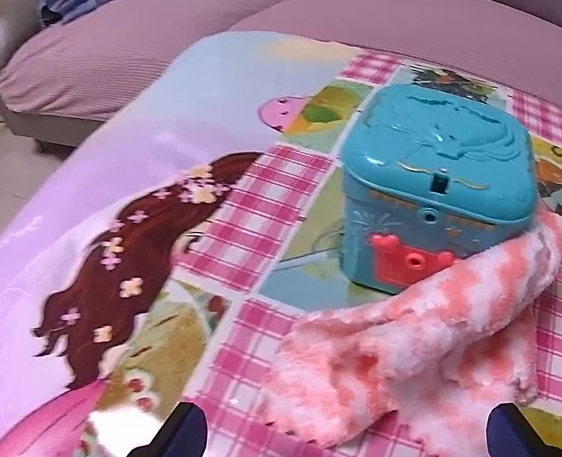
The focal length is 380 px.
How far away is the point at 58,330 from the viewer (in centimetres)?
19.4

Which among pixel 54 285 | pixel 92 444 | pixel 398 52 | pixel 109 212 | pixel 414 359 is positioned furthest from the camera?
pixel 398 52

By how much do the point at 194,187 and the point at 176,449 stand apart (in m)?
0.192

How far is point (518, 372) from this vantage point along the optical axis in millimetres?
135

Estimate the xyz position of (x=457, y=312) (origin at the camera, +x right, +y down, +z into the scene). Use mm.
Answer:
(59, 27, 115)

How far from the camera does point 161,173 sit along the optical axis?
0.268 m

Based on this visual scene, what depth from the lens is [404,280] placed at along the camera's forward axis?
175 mm

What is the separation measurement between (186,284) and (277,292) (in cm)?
5.1

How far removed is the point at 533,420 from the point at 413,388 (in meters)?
0.069

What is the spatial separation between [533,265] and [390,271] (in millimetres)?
69

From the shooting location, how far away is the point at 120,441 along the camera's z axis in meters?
0.152

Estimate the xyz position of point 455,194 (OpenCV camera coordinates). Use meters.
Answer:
(0.061, -0.014, 0.126)

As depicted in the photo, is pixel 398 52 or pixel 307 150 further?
pixel 398 52

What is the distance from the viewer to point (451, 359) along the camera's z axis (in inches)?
5.66

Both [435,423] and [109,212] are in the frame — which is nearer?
[435,423]

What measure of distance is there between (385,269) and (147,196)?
0.542ft

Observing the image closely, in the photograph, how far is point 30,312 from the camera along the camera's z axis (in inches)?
7.98

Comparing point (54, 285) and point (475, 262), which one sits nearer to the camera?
point (475, 262)

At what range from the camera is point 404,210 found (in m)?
0.139

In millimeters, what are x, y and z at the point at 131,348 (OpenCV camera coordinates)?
(-81, 59, 184)

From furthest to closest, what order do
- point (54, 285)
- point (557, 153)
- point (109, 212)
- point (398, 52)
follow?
point (398, 52) > point (557, 153) > point (109, 212) > point (54, 285)

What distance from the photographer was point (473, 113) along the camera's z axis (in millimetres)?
153

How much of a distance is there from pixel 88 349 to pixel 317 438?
13.2 centimetres
